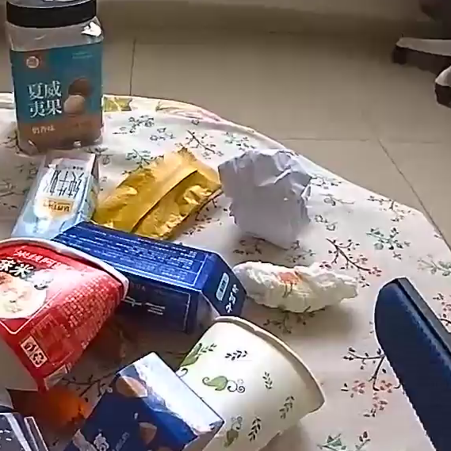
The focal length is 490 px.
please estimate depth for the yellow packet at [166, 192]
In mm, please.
420 millimetres.
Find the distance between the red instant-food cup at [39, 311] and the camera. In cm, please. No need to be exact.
25 centimetres.
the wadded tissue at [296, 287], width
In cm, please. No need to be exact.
3 centimetres.
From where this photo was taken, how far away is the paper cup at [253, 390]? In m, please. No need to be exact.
0.23 metres.
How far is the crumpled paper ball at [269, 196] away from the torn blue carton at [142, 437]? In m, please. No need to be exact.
0.22 metres.
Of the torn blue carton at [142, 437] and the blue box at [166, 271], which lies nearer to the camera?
The torn blue carton.
